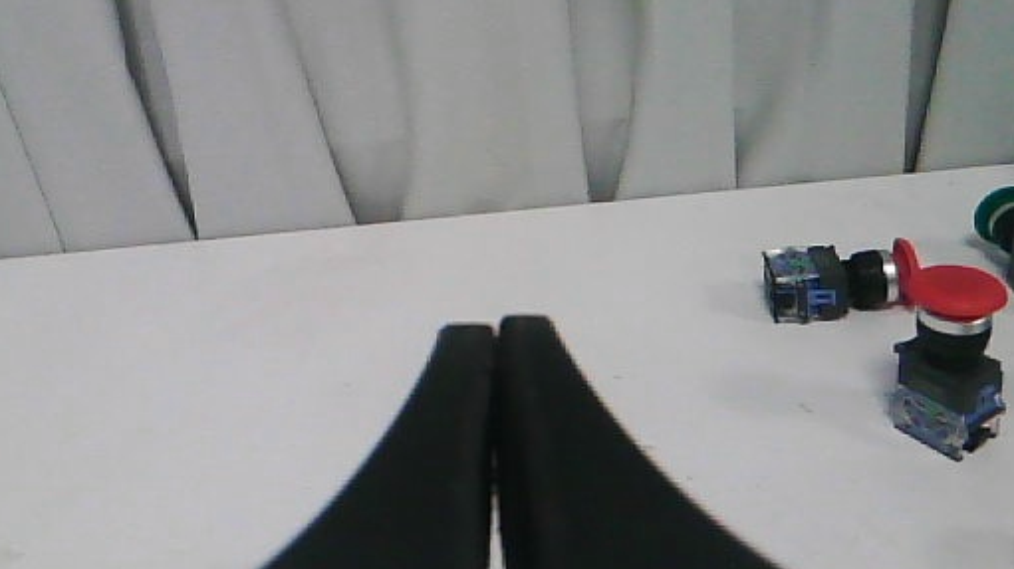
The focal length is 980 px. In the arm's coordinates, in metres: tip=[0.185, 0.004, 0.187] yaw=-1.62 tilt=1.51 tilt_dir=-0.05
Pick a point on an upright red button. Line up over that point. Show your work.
Upright red button: pixel (951, 351)
Spot straight below the gripper: (515, 444)
Error right in the image ≈ 0.174 m
Error up in the image ≈ 0.233 m
Image right, in the arm's axes = (cos(yaw), sin(yaw)) = (cos(-1.62), sin(-1.62)) = (-0.049, -0.999)
Image up, in the arm's axes = (-sin(yaw), cos(yaw)) = (0.999, -0.049)
Move = error right × image right + error up × image up = 0.174 × (-0.049, -0.999) + 0.233 × (0.999, -0.049) = (0.224, -0.185) m
New position = tip + move = (0.185, 0.004) + (0.224, -0.185) = (0.409, -0.181) m
Distance to move = √(0.224² + (-0.185)²) = 0.291 m
Already lined up (within 0.02 m)? 0.291 ≥ 0.02, so no
